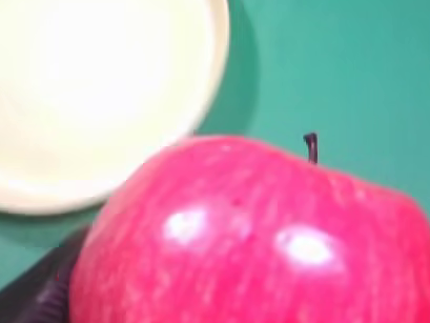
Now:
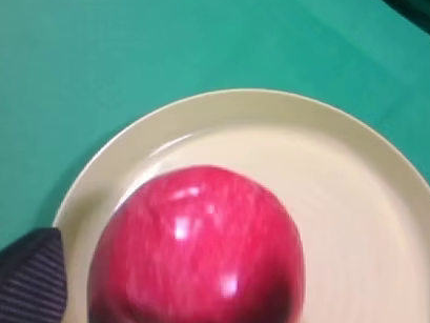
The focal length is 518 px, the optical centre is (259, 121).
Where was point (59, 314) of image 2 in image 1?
on the gripper
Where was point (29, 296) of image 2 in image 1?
on the gripper
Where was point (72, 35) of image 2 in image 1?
out of view
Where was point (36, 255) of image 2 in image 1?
on the gripper
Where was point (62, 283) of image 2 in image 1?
on the gripper
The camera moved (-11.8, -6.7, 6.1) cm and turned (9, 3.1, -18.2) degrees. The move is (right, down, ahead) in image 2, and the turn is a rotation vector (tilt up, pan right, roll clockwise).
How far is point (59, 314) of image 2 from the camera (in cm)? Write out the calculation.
In image 1: it moves with the camera, so can't triangulate
Depth ≈ 11.6 cm
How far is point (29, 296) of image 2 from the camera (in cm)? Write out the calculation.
In image 1: it moves with the camera, so can't triangulate
Depth ≈ 10.3 cm
